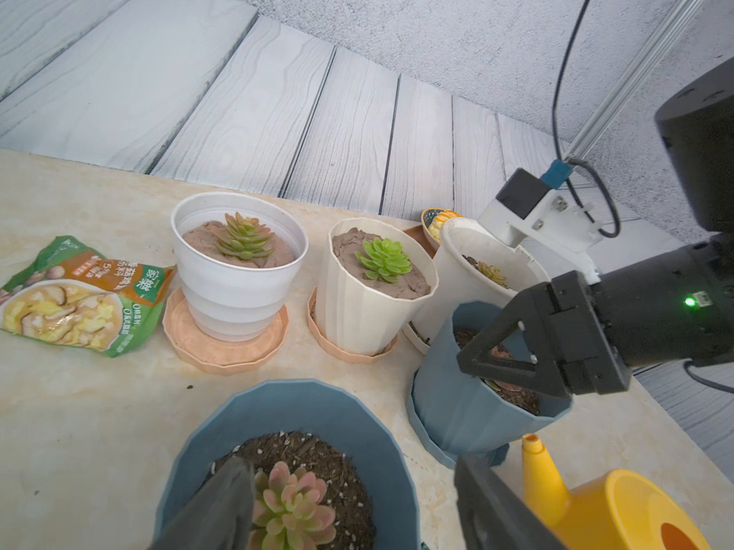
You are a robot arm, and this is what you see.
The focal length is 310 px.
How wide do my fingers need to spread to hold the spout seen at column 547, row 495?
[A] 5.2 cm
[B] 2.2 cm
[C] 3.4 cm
C
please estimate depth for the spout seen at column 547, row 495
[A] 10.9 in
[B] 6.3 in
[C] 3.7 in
A
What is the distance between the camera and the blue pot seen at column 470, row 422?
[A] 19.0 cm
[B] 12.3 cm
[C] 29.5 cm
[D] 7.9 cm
C
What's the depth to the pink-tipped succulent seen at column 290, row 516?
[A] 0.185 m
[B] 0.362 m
A
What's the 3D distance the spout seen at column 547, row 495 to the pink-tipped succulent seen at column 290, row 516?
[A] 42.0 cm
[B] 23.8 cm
B
